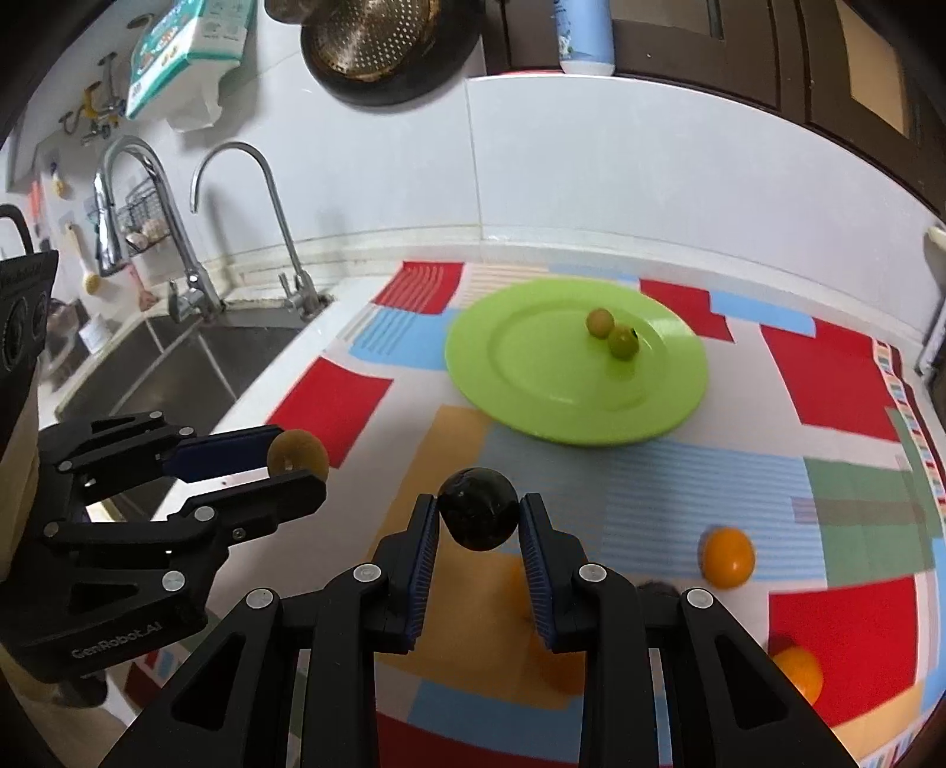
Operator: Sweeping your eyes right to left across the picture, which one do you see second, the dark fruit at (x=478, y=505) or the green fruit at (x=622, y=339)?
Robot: the dark fruit
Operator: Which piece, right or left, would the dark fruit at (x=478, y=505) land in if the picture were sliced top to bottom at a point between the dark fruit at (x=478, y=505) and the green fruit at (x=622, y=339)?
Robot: left
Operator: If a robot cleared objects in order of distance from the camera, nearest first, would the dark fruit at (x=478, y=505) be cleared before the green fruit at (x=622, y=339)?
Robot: yes
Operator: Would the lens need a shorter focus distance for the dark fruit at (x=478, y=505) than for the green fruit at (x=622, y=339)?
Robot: yes
